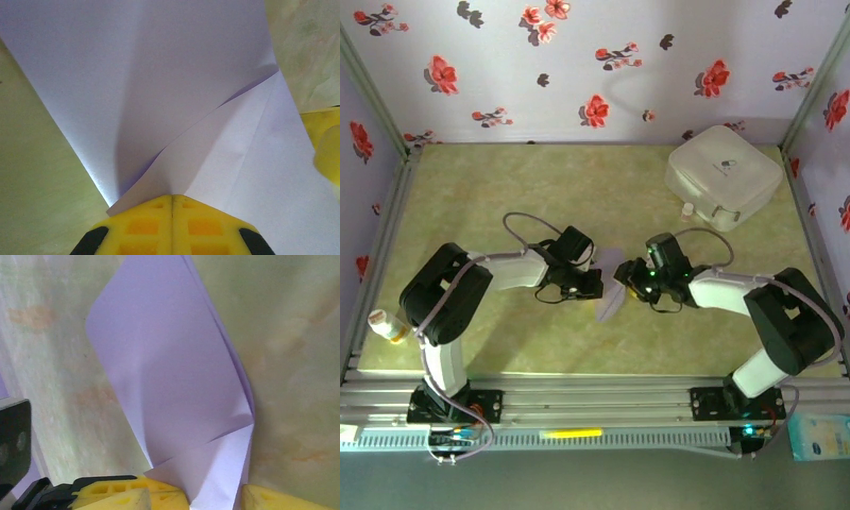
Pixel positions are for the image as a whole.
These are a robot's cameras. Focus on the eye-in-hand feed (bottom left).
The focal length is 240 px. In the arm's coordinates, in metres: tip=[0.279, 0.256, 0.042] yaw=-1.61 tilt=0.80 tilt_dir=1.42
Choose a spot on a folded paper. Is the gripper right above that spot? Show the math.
Folded paper: at (171, 378)
Where the gripper would land: (238, 466)
Gap right in the picture ≈ -0.042 m
Gap up in the picture ≈ 0.035 m
Picture right, in the arm's axes = (cos(yaw), sin(yaw)) = (cos(-1.61), sin(-1.61)) = (-0.039, -0.999)
Picture up, in the arm's axes = (-sin(yaw), cos(yaw)) = (0.999, -0.039)
Move = gap right · picture right + gap up · picture up = -0.042 · (-0.039, -0.999) + 0.035 · (0.999, -0.039) = (0.037, 0.041) m
Target = tip + move = (0.279, 0.256) + (0.037, 0.041) = (0.316, 0.297) m
Length of the move = √(0.037² + 0.041²) = 0.055 m
Lined up (within 0.02 m)? 0.055 ≥ 0.02, so no
